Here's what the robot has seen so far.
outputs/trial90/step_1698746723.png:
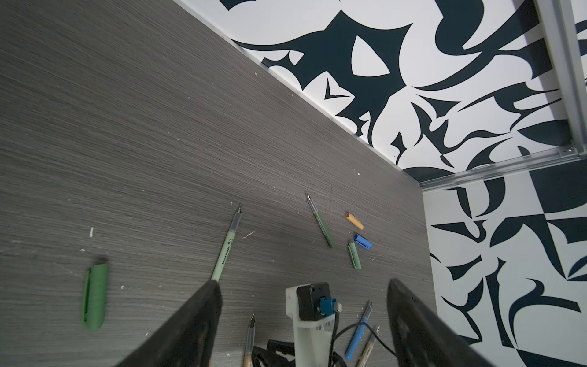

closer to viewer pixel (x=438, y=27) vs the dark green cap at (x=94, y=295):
dark green cap at (x=94, y=295)
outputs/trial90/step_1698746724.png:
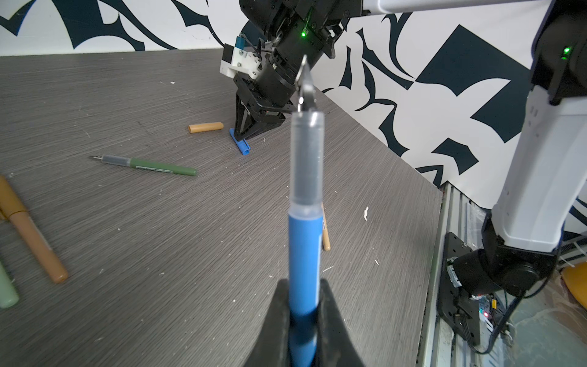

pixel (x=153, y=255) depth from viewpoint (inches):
9.1
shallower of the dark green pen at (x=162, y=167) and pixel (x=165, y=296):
pixel (x=165, y=296)
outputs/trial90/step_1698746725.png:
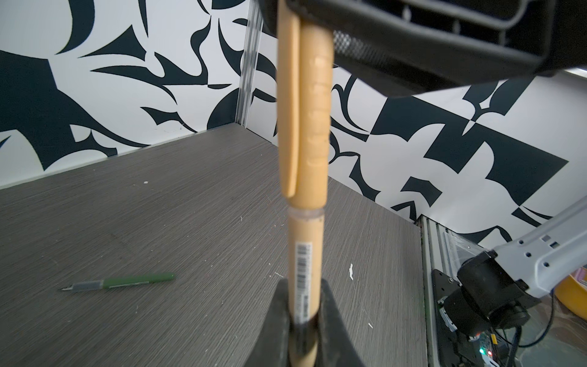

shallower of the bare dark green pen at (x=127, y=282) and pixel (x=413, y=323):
bare dark green pen at (x=127, y=282)
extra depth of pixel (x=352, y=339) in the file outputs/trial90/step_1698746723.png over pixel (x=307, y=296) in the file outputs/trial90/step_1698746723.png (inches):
7.6
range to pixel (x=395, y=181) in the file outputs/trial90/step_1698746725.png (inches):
25.9
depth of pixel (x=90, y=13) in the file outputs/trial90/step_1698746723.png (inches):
11.2
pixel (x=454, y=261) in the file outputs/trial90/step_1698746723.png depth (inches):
28.0
